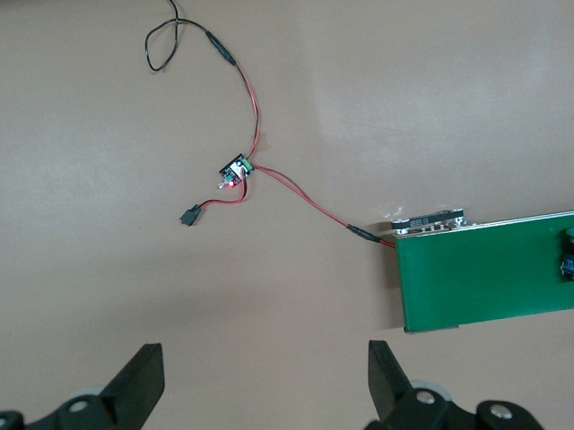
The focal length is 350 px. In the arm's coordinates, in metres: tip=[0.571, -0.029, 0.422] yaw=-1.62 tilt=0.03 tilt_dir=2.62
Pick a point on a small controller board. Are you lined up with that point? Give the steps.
Small controller board: pixel (238, 168)
Spot straight below the gripper: (287, 226)
Gap right in the picture ~ -0.080 m
Gap up in the picture ~ 0.097 m
Picture right, in the arm's axes = (cos(yaw), sin(yaw)) = (cos(-1.62), sin(-1.62)) = (-0.049, -0.999)
Picture up, in the arm's axes = (-sin(yaw), cos(yaw)) = (0.999, -0.049)
Move = gap right * picture right + gap up * picture up = -0.080 * (-0.049, -0.999) + 0.097 * (0.999, -0.049) = (0.101, 0.075) m
New position = tip + move = (0.571, -0.029) + (0.101, 0.075) = (0.672, 0.046) m
Length of the move = sqrt(0.101**2 + 0.075**2) = 0.126 m
Lined up (within 0.02 m)? 0.126 >= 0.02, so no
